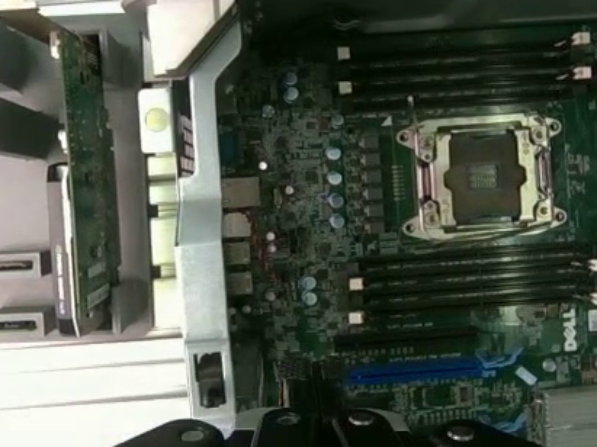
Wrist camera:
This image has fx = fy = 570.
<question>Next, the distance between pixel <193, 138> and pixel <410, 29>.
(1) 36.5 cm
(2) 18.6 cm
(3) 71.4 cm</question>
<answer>2</answer>
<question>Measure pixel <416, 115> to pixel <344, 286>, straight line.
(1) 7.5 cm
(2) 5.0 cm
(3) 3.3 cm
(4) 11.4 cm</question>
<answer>4</answer>
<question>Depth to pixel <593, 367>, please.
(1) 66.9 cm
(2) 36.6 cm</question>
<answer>2</answer>
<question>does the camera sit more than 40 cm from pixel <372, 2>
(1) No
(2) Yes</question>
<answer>1</answer>
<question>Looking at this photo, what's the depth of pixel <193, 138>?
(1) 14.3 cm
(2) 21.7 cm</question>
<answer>2</answer>
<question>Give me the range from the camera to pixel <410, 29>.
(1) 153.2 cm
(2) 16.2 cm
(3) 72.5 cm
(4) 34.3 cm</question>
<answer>4</answer>
